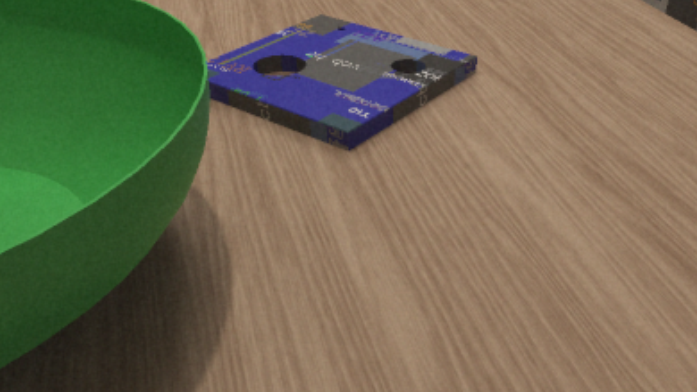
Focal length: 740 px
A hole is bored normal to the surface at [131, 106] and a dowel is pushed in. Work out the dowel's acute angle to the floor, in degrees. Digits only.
44
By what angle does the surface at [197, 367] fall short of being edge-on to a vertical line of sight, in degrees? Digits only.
90
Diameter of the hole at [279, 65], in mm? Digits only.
27
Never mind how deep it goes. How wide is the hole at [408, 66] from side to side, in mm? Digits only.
18
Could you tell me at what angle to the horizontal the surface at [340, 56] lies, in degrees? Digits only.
0
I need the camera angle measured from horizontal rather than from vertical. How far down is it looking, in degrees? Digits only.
32
